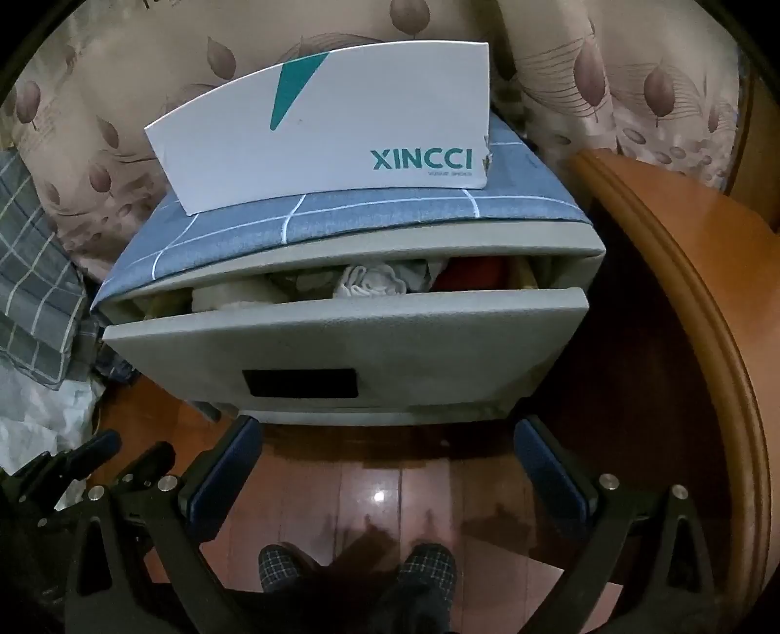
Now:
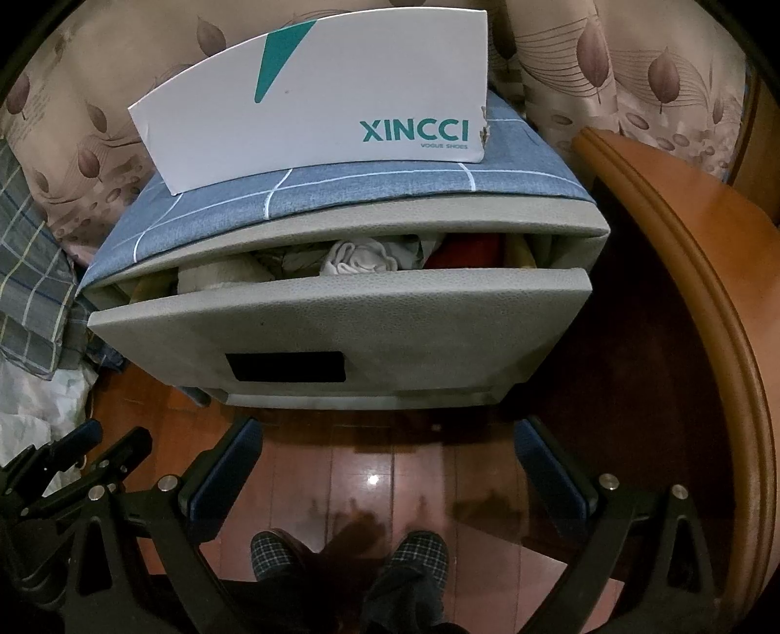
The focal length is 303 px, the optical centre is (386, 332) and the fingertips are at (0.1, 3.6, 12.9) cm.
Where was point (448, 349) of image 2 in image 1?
[455, 366]
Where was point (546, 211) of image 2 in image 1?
[545, 234]
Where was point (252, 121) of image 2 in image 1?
[267, 148]
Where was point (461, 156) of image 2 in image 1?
[465, 183]
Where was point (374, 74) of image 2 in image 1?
[382, 106]
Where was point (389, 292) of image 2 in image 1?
[400, 313]
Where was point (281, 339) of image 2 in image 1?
[295, 356]
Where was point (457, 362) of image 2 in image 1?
[464, 378]
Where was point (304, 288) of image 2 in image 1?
[319, 309]
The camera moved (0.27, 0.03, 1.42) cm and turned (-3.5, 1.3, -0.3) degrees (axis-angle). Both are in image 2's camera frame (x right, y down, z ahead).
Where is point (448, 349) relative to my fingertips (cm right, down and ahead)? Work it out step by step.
Match in image 1: (455, 366)
Lens distortion: small
Without the rotation = (455, 366) rotated by (3.5, -1.3, 0.3) degrees = (447, 348)
Disparity in x = 447 - 448 = -1 px, too small to triangulate
Depth by eye ≈ 23.3 cm
Right of the camera = (x - centre x) * depth / focal length = (448 - 386) * 23.3 / 303 = 4.8 cm
Down from the camera = (y - centre y) * depth / focal length = (349 - 332) * 23.3 / 303 = 1.3 cm
From the fingertips = (right, down, depth) - fingertips = (4.8, 1.3, 23.3) - (0.1, 3.6, 12.9) = (4.7, -2.3, 10.4) cm
Would closing now pinch that exact spot? no
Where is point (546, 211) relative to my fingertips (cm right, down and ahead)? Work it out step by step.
Match in image 1: (545, 234)
Lens distortion: too large to triangulate
Depth by eye ≈ 16.8 cm
Right of the camera ≈ 10.6 cm
Down from the camera ≈ -8.0 cm
From the fingertips = (right, down, depth) - fingertips = (10.6, -8.0, 16.8) - (0.1, 3.6, 12.9) = (10.5, -11.6, 3.9) cm
Would closing now pinch that exact spot? no
